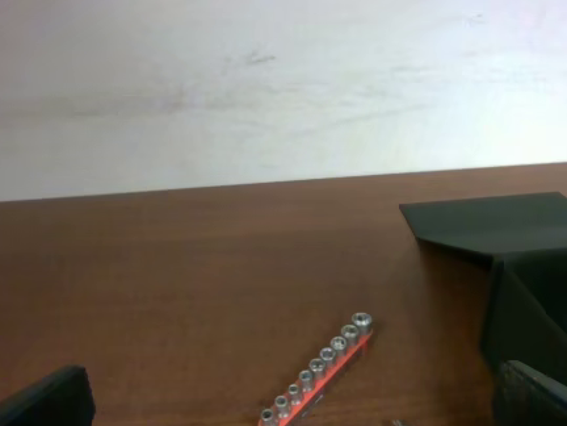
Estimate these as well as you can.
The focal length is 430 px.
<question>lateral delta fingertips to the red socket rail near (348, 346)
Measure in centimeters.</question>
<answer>4.1 cm to the right</answer>
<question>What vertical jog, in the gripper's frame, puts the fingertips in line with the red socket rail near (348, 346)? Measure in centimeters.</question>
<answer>14.2 cm down</answer>
